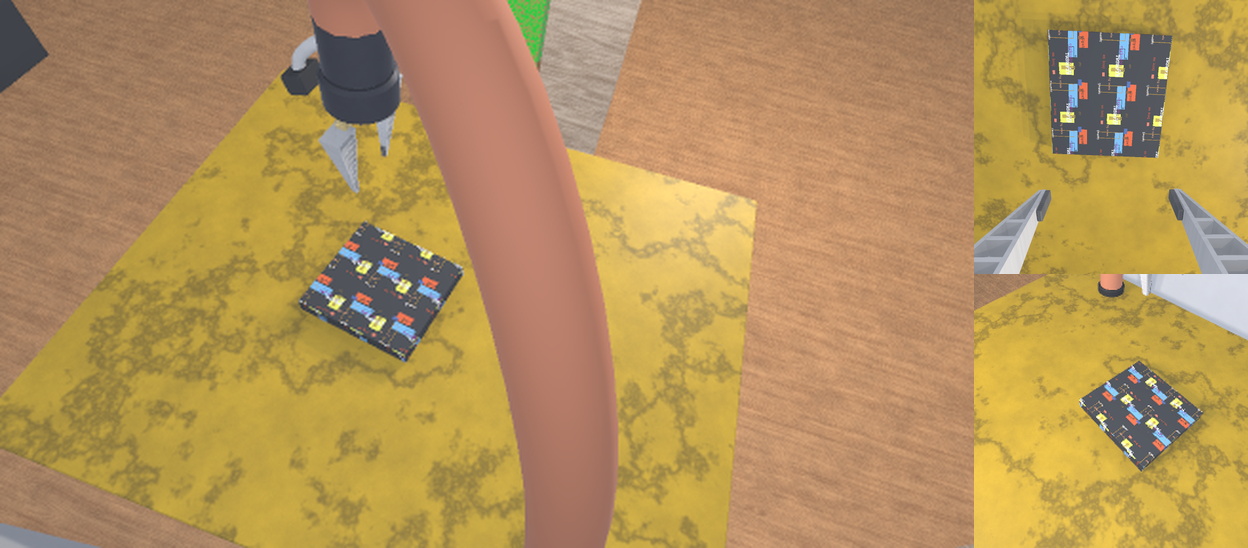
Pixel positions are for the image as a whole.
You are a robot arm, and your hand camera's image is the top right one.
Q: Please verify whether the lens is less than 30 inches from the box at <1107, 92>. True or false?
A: true
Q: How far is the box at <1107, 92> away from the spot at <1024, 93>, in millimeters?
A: Looks like 147 millimeters.
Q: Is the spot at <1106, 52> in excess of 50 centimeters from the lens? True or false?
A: false
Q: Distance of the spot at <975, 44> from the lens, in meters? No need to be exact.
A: The spot at <975, 44> sits about 0.37 meters away.
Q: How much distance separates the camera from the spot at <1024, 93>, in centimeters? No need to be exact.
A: It's roughly 39 centimeters from the lens.
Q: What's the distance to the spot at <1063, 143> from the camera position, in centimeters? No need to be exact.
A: Maybe 39 centimeters.
